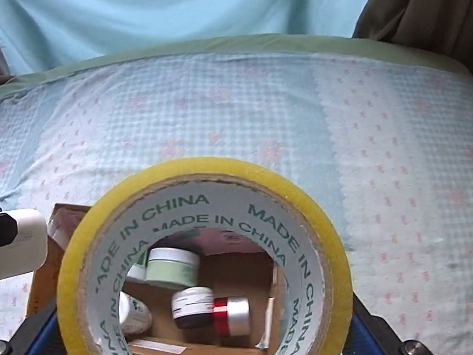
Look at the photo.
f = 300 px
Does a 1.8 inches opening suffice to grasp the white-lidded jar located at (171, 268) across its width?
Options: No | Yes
No
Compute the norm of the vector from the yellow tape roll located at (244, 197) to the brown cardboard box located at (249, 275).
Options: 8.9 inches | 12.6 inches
12.6 inches
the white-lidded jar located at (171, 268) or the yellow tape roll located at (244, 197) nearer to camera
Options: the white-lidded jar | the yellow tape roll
the yellow tape roll
